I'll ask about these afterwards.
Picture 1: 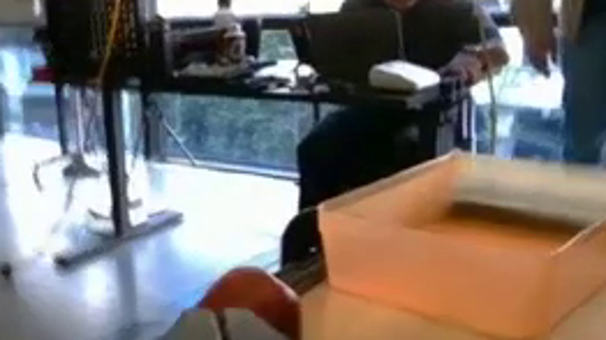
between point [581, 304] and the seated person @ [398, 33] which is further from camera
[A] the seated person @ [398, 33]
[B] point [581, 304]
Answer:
A
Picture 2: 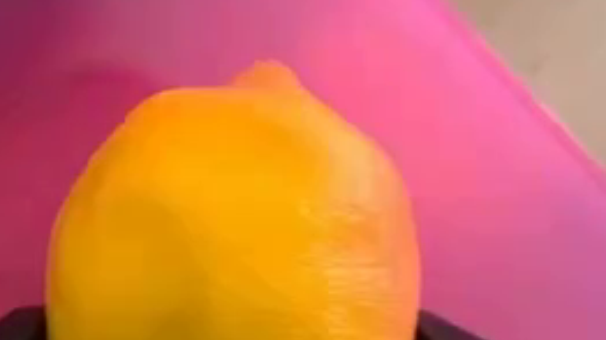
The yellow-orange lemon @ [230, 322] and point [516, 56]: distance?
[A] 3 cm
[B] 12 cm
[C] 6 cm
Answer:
B
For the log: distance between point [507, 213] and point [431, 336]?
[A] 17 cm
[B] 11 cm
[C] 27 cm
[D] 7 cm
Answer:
D
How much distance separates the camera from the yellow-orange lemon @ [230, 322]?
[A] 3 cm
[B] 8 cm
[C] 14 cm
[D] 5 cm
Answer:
B
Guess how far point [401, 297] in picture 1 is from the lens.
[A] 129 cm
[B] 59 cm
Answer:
B
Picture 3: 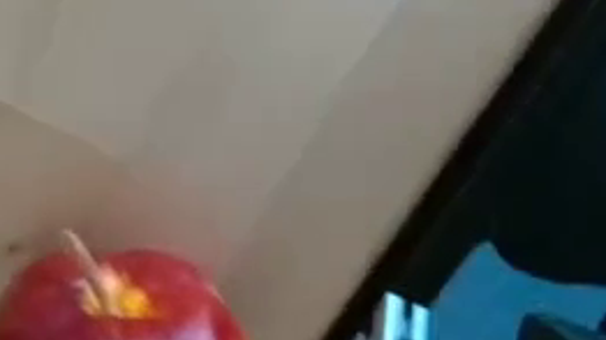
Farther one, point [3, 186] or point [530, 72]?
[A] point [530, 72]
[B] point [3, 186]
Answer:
A
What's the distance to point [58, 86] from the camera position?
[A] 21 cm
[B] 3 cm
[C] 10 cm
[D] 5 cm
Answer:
A
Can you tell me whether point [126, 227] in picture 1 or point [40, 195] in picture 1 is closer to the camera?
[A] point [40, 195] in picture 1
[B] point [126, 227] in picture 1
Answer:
B
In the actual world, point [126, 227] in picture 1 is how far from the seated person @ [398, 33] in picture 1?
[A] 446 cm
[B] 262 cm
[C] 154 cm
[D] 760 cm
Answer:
C
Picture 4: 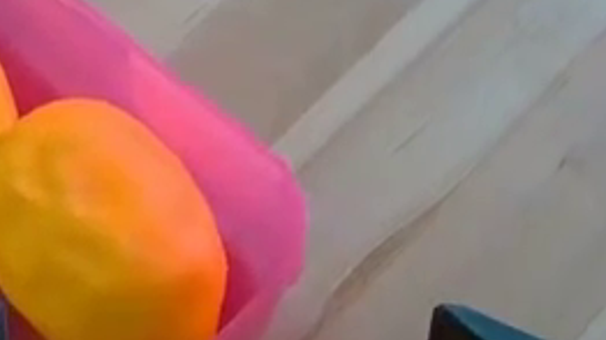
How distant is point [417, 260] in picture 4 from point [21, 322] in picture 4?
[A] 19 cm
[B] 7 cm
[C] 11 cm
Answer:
C
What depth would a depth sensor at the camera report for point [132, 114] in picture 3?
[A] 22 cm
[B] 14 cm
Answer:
A
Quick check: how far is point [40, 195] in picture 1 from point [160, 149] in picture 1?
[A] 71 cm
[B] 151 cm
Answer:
A
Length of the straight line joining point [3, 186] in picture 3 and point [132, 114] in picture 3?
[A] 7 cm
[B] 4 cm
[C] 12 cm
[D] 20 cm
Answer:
B
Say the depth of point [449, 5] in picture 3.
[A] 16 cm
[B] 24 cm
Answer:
B
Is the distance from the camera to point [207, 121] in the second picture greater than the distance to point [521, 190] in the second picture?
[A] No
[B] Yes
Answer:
A
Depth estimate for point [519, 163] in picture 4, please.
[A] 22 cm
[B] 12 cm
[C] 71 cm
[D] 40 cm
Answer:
A
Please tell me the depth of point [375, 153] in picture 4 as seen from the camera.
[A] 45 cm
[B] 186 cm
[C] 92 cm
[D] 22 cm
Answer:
D
